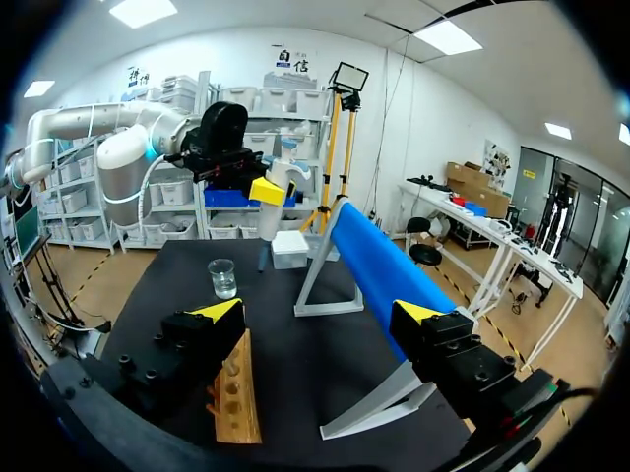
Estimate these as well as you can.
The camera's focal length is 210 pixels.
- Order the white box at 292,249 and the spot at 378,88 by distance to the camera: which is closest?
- The white box at 292,249.
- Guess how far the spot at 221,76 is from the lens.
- 1.64 metres.
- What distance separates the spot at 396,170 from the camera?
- 2.61 metres.
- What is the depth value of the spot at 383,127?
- 2.29 metres.
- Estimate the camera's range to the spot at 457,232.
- 2.70 metres.
